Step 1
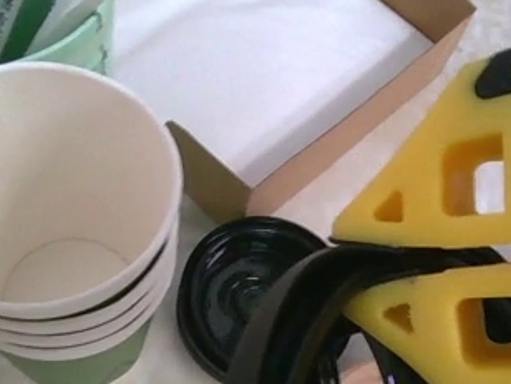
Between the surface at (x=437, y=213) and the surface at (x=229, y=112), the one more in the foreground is the surface at (x=437, y=213).
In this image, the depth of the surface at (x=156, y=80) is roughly 41.1 cm.
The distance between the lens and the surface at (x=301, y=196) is 39.9 cm.
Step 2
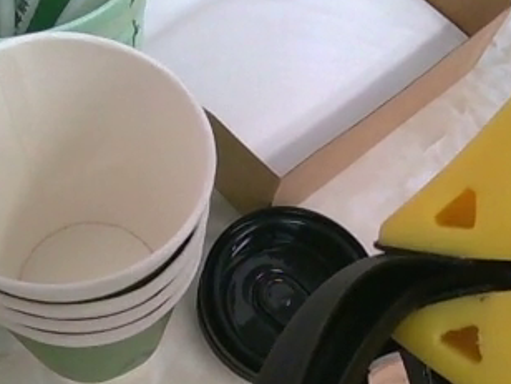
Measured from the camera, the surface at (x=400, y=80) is 43.2 cm away.
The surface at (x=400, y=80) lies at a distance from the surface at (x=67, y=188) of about 24.8 cm.
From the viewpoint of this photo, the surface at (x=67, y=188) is 26.4 cm away.
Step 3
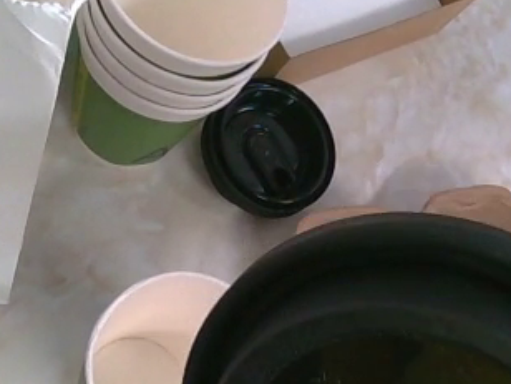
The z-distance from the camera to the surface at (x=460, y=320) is 9.5 cm.
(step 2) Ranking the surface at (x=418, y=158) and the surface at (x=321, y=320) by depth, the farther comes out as the surface at (x=418, y=158).
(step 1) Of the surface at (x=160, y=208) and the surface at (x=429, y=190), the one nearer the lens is the surface at (x=429, y=190).
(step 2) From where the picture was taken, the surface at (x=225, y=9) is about 42.8 cm away.
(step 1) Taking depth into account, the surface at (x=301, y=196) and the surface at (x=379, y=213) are 29.5 cm apart.
